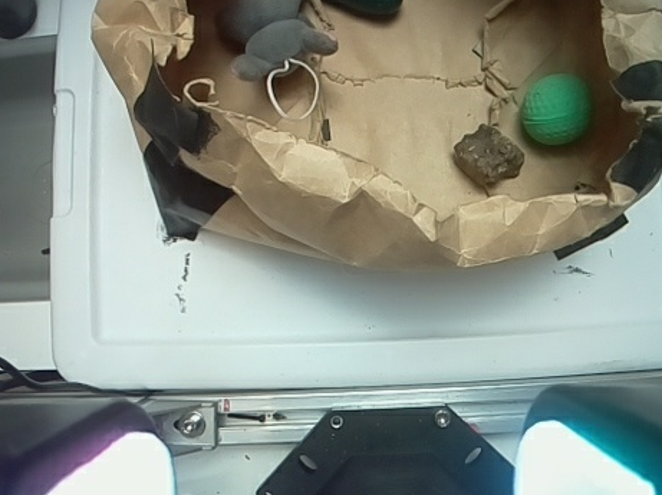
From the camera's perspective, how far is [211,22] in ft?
0.97

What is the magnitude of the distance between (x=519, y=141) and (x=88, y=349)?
0.981ft

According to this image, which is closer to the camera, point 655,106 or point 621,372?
point 655,106

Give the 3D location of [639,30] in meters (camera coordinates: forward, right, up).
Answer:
(0.201, 0.136, 0.096)

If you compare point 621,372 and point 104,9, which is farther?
point 621,372

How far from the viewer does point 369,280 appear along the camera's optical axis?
289 mm

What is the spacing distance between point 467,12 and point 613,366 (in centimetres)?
24.1

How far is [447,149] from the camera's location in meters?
0.30

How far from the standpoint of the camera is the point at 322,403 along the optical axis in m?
0.28

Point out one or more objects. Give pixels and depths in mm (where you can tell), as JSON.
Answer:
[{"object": "green ball", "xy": [557, 111], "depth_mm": 269}, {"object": "white table", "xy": [379, 306], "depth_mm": 288}, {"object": "shallow brown paper nest", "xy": [365, 218]}]

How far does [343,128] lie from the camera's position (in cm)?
30.2

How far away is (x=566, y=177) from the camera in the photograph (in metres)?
0.29

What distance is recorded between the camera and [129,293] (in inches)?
11.44

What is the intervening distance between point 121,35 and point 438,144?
18.9cm

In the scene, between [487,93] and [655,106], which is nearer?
[655,106]

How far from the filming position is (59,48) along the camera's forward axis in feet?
1.00

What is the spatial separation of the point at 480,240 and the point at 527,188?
0.396 feet

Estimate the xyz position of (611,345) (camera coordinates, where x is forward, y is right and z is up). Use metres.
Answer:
(0.281, 0.171, -0.059)
